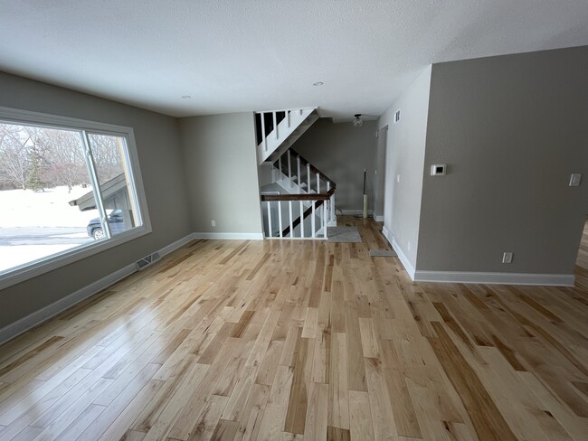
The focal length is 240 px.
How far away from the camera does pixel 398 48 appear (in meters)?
2.02

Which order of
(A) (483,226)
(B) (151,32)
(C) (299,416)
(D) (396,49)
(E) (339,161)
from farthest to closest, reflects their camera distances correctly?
(E) (339,161), (A) (483,226), (D) (396,49), (B) (151,32), (C) (299,416)

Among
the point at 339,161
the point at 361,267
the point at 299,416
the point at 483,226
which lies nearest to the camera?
the point at 299,416

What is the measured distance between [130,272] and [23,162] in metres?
1.72

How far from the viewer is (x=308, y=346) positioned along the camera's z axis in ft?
6.31

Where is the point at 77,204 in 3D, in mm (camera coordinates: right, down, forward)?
(-2590, -189, 2850)

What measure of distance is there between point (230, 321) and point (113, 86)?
2827 mm

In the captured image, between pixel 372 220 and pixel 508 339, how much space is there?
399cm

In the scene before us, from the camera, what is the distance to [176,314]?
2.42 meters

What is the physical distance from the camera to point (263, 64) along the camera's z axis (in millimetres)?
2244

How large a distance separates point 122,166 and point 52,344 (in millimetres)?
2307

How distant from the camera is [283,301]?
8.49 ft

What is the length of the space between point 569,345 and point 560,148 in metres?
1.85

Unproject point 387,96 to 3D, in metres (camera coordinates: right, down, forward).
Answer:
(1.40, -1.86, 3.56)

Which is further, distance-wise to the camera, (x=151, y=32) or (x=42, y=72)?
(x=42, y=72)

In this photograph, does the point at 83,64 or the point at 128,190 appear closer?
the point at 83,64

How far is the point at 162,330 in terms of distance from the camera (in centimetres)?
219

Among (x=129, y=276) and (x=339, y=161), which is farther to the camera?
(x=339, y=161)

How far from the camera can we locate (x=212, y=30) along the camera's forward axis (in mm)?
1652

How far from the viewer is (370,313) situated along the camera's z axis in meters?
2.32

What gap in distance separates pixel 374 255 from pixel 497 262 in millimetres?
1469

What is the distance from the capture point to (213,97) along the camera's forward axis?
3.20m

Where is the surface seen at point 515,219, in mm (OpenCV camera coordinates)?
(2392, -15, 2578)
